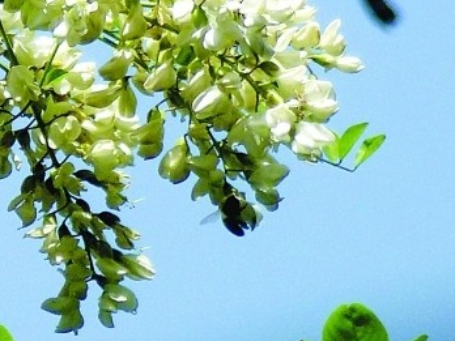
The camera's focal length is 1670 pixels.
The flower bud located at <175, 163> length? 2.1 centimetres.
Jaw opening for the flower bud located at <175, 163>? 1.4 centimetres.
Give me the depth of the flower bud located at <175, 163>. 81.2 centimetres.
